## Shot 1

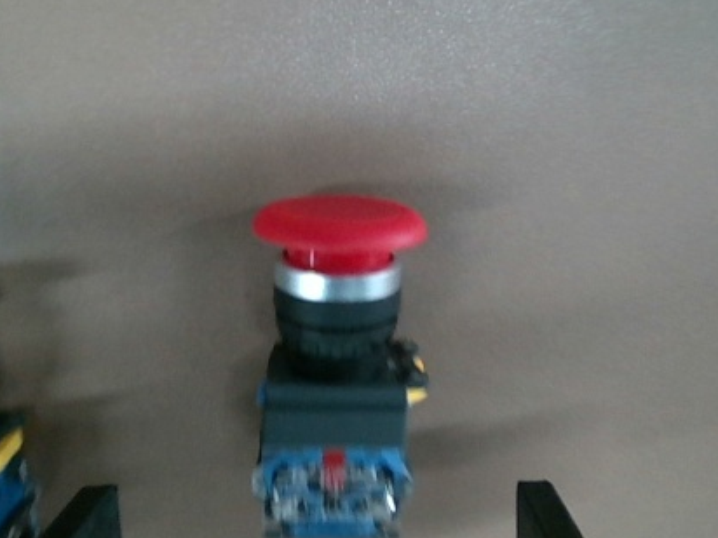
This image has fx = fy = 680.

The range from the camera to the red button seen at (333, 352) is 0.154 metres.
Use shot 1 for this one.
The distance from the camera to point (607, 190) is 0.175 metres.
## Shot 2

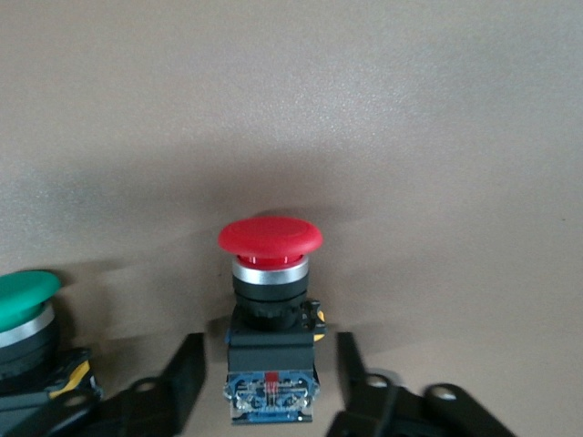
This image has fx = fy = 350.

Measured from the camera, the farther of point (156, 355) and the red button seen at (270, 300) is point (156, 355).
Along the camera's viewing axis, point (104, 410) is 0.108 metres out.
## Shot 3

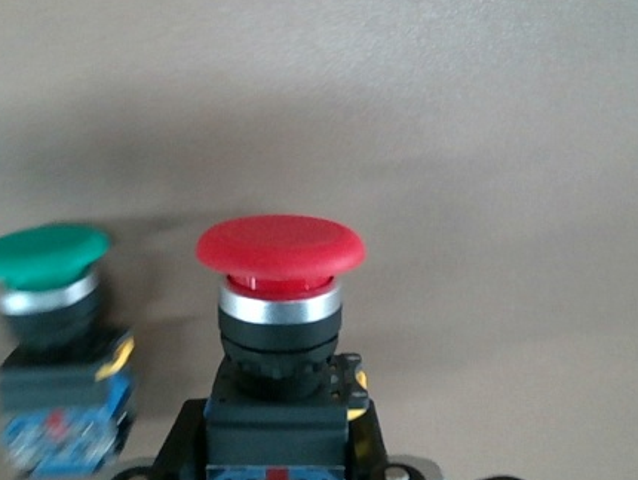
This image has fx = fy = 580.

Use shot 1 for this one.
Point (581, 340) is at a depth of 0.185 metres.
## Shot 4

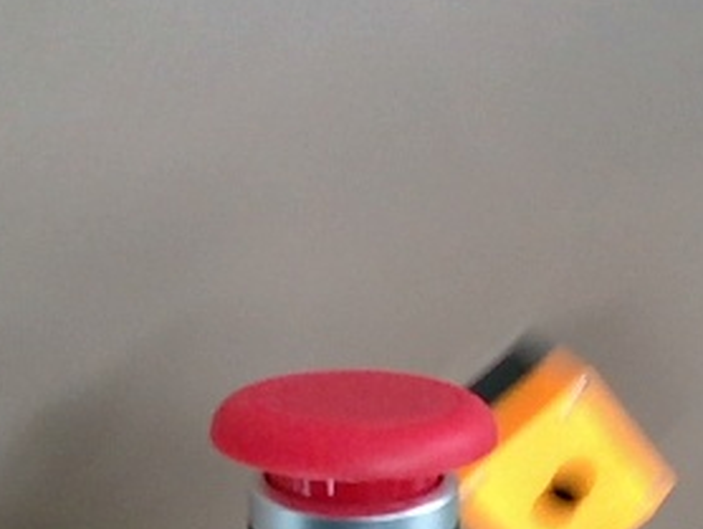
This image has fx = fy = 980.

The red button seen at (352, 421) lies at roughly 0.133 metres from the camera.
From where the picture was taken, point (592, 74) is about 0.439 metres away.
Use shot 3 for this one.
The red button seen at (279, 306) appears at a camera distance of 0.129 metres.
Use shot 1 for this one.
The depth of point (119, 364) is 0.180 metres.
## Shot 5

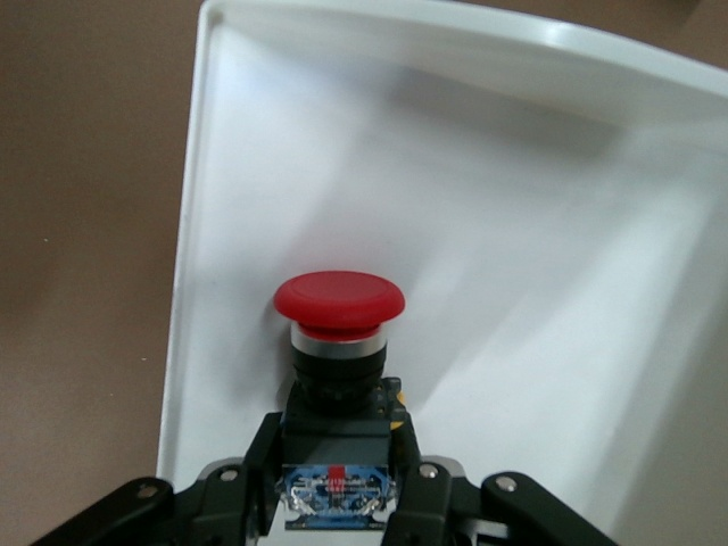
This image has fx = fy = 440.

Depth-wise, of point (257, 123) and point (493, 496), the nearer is point (493, 496).
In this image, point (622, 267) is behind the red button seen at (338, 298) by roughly 0.042 metres.
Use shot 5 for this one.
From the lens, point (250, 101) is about 0.127 metres away.
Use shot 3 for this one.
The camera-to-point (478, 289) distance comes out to 0.214 metres.
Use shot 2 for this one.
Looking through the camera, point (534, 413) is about 0.182 metres away.
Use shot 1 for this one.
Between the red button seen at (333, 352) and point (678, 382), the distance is 0.103 metres.
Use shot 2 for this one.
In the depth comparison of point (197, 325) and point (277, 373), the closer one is point (277, 373).
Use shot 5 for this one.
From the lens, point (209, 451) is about 0.171 metres away.
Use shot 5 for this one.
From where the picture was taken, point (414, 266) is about 0.156 metres away.
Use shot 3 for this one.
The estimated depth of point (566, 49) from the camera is 0.192 metres.
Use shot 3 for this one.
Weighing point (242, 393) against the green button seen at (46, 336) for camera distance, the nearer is point (242, 393).
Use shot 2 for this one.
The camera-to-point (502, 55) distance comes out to 0.145 metres.
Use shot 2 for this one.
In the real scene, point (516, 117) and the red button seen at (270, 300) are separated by 0.130 metres, point to point.
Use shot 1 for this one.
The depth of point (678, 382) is 0.189 metres.
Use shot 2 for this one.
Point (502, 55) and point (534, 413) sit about 0.178 metres from each other.
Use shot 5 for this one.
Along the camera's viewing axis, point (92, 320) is 0.289 metres out.
